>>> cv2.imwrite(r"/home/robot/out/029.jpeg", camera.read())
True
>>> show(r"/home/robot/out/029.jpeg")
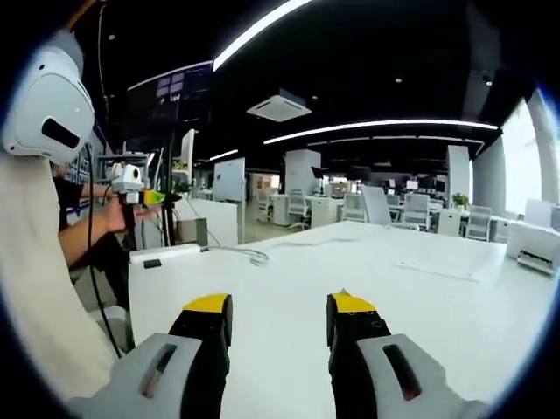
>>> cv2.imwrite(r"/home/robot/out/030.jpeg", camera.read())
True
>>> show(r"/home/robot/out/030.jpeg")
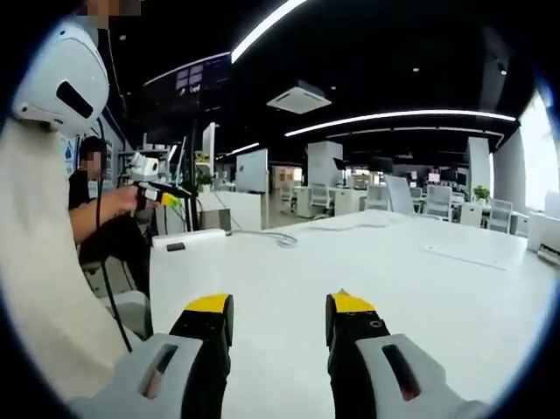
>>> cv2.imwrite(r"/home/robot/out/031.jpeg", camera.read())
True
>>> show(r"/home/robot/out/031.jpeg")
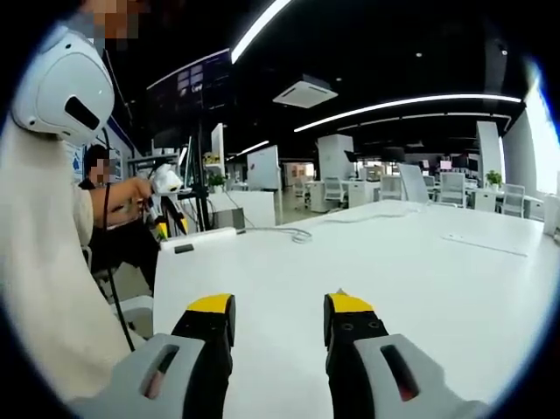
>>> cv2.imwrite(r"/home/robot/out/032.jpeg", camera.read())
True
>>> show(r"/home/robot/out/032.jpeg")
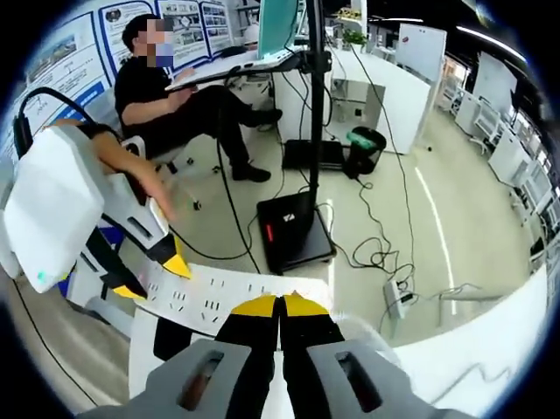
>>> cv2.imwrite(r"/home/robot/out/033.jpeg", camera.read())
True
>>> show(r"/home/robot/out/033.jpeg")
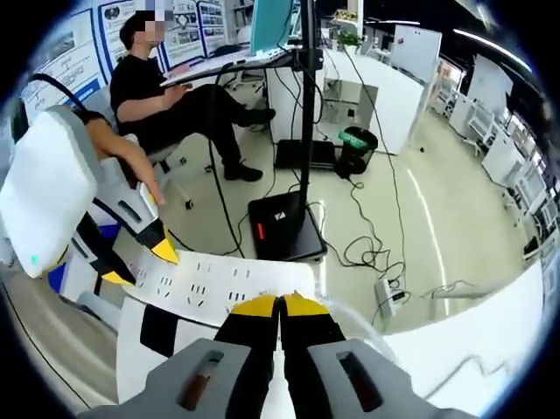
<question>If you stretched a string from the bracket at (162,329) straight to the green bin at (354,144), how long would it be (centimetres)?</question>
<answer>roughly 121 cm</answer>
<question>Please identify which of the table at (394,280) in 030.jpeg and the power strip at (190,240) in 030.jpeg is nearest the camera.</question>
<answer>Should be the table.</answer>
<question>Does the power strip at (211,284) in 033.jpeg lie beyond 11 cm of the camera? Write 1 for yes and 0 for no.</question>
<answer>1</answer>
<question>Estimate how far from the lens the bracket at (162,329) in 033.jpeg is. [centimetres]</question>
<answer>About 14 cm from the camera.</answer>
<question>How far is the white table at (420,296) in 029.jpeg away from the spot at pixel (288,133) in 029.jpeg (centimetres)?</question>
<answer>The distance is about 496 cm.</answer>
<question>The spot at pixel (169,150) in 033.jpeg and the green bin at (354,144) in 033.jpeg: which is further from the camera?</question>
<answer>The green bin at (354,144) in 033.jpeg is the more distant one.</answer>
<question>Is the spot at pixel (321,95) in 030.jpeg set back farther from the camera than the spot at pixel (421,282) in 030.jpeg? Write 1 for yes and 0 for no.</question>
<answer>1</answer>
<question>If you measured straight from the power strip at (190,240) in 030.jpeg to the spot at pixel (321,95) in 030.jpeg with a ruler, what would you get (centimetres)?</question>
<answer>roughly 331 cm</answer>
